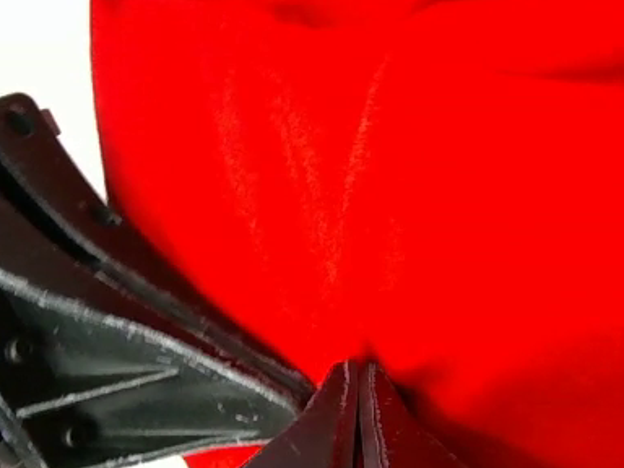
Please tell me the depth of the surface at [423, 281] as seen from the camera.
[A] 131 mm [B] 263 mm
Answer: A
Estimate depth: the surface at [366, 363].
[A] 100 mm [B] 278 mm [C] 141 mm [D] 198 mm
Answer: C
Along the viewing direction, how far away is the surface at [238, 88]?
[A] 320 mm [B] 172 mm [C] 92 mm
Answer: B
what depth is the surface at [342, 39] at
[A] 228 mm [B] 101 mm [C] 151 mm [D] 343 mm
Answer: C
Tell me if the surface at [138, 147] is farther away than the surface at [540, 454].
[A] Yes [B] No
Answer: A
